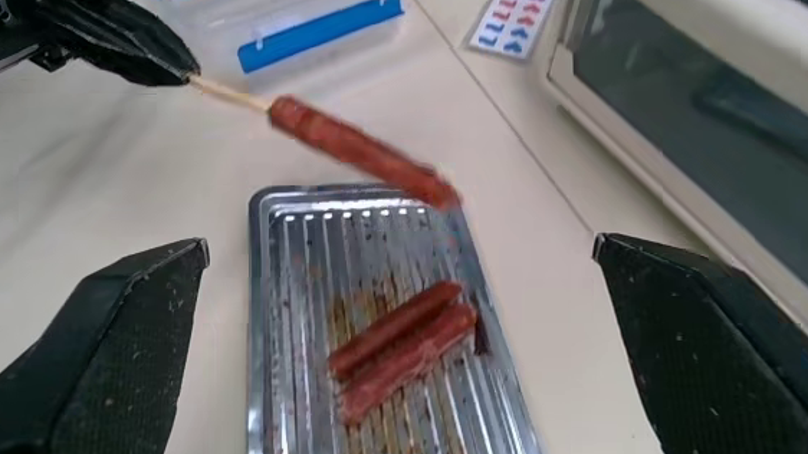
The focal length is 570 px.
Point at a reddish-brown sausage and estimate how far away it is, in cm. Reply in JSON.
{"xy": [410, 359], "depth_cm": 28.7}
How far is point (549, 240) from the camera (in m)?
0.385
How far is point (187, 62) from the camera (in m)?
0.258
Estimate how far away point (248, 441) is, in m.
0.267
